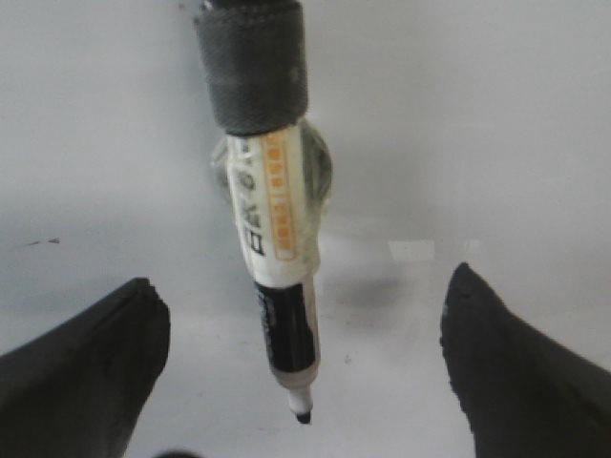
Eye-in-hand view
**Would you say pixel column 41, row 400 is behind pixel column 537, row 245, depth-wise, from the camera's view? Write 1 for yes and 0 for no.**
0

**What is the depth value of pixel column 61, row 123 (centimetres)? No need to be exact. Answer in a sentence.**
The distance between the lens and pixel column 61, row 123 is 12cm.

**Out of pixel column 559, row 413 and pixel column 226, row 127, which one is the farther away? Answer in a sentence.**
When pixel column 559, row 413 and pixel column 226, row 127 are compared by camera distance, the farther is pixel column 226, row 127.

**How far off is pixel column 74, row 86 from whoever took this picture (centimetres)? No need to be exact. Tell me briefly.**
The depth of pixel column 74, row 86 is 11cm.

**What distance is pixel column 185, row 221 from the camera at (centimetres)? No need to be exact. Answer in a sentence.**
As far as I can tell, pixel column 185, row 221 is 13cm from the camera.

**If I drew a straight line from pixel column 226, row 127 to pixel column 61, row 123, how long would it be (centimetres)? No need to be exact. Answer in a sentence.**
The segment joining pixel column 226, row 127 and pixel column 61, row 123 has a length of 5cm.

